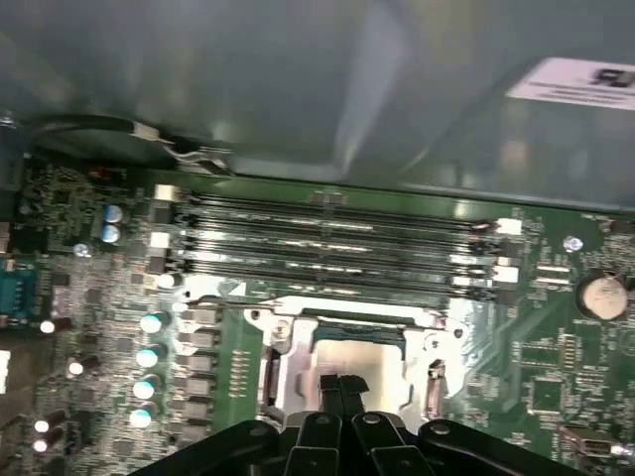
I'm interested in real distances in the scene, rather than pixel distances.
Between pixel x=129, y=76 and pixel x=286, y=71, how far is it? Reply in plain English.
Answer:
Measured in 3D, the distance from pixel x=286, y=71 to pixel x=129, y=76 is 0.043 meters.
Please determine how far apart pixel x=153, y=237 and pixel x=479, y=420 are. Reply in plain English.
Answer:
The Euclidean distance from pixel x=153, y=237 to pixel x=479, y=420 measures 0.168 meters.
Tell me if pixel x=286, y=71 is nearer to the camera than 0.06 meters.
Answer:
no
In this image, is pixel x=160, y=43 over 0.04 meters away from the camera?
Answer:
yes
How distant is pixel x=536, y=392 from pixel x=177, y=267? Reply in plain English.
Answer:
The Euclidean distance from pixel x=177, y=267 to pixel x=536, y=392 measures 0.174 meters.
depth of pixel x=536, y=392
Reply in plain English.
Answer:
Along the camera's viewing axis, pixel x=536, y=392 is 0.183 meters out.
